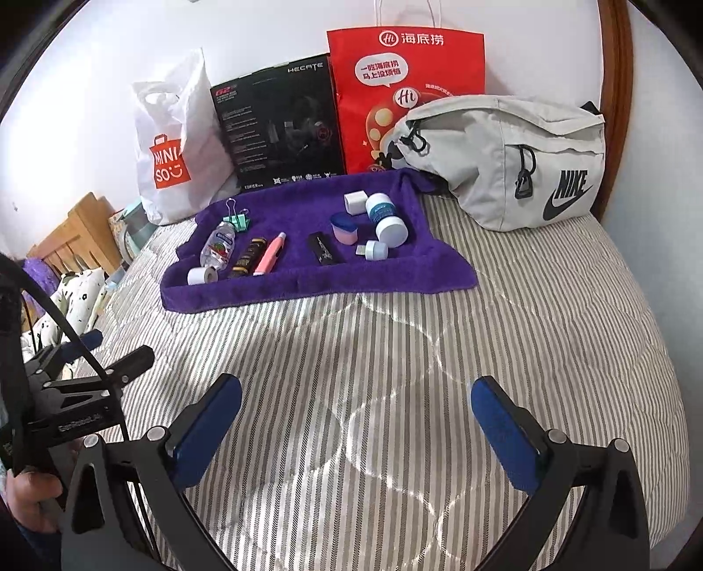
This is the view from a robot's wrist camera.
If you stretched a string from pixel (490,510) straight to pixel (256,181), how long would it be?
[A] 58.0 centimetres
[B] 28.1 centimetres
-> [A] 58.0 centimetres
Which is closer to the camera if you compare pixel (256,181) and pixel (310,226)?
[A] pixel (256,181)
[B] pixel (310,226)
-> [B] pixel (310,226)
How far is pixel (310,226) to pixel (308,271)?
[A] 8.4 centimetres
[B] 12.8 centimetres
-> [B] 12.8 centimetres
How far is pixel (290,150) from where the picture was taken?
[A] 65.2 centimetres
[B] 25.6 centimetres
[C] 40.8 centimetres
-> [C] 40.8 centimetres
